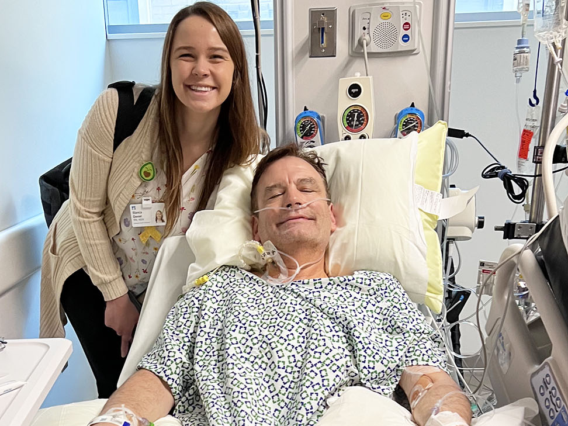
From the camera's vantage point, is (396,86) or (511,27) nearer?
(396,86)

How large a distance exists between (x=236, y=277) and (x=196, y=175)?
0.38 metres

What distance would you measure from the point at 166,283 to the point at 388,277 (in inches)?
25.8

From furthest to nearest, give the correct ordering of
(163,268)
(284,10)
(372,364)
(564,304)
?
(284,10) → (163,268) → (372,364) → (564,304)

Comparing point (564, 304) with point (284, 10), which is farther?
point (284, 10)

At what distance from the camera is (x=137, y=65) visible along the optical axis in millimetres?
2837

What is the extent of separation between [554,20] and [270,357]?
4.44ft

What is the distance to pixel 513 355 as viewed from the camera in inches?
49.0

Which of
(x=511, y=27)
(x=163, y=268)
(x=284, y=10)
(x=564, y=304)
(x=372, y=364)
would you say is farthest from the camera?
(x=511, y=27)

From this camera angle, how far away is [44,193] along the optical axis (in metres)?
1.94

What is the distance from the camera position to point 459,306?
2086 millimetres

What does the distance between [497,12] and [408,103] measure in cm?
87

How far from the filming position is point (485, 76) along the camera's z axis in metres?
2.55

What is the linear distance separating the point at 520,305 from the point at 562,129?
0.52m

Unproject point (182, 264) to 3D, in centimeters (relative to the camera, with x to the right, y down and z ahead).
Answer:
(-31, 16, 165)

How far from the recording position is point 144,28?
278 centimetres

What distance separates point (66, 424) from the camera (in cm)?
115

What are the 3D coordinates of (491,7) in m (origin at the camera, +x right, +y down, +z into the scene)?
(0.98, -0.97, 2.58)

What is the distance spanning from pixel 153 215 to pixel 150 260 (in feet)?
0.54

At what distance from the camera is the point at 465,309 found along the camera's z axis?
288 cm

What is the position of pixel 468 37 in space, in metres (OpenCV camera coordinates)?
(0.85, -0.81, 2.52)

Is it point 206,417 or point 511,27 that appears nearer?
point 206,417

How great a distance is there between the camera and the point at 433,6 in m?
1.94
